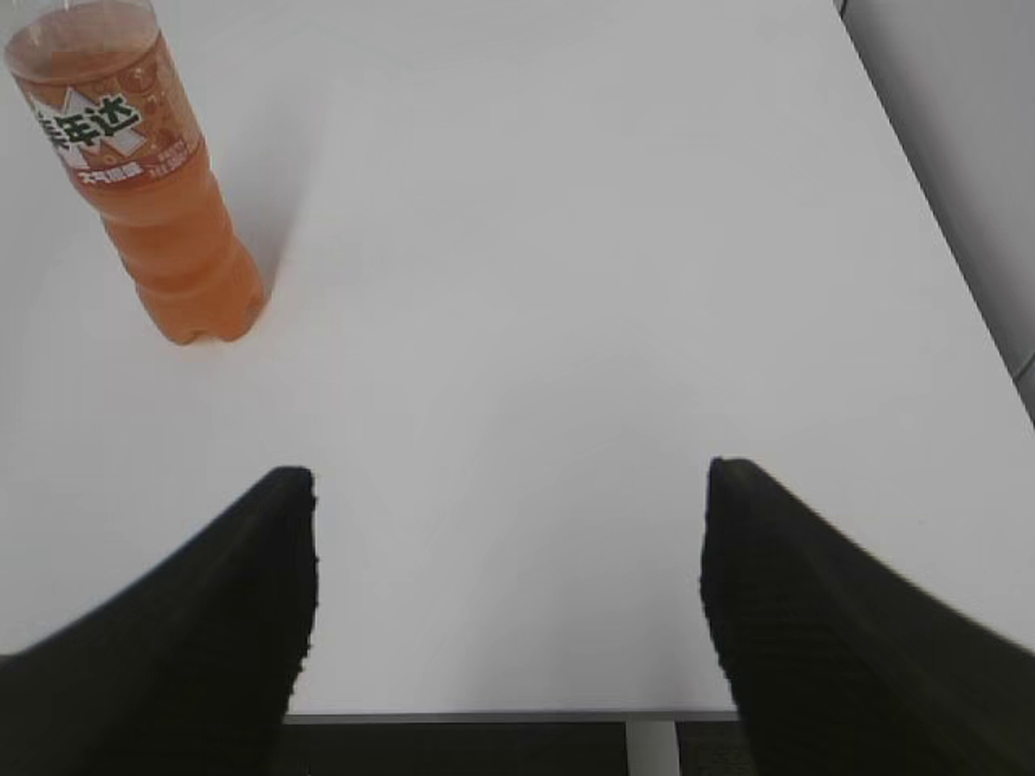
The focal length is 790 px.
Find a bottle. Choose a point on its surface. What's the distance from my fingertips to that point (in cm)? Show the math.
Where the fingertips would meet: pixel (513, 524), depth ≈ 12.1 cm
Bottle: pixel (91, 65), depth ≈ 32.3 cm
Ahead = object depth - fingertip depth = 32.3 - 12.1 = 20.2 cm
Right of the fingertips ≈ -17.2 cm
Down from the fingertips ≈ -14.3 cm
Straight-line distance = √(ahead² + right² + down²) = √(20.2² + (-17.2)² + (-14.3)²) = 30.1 cm
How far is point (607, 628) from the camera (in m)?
0.359
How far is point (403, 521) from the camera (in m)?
0.390
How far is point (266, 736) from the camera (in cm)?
9.9
